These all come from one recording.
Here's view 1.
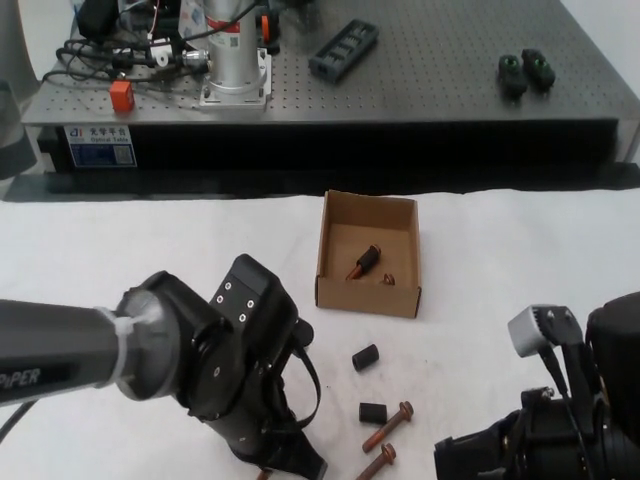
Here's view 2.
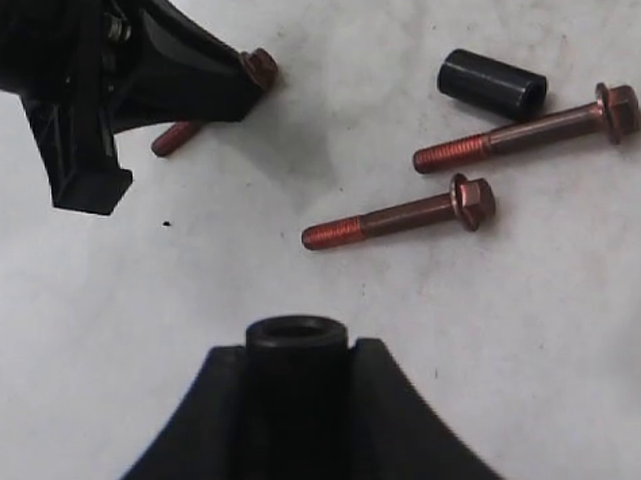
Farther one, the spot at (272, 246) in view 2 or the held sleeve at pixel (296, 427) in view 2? spot at (272, 246) in view 2
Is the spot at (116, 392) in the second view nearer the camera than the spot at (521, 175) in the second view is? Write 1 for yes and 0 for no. 0
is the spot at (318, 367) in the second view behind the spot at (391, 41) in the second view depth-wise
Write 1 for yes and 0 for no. 0
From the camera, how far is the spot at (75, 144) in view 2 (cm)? 20.7
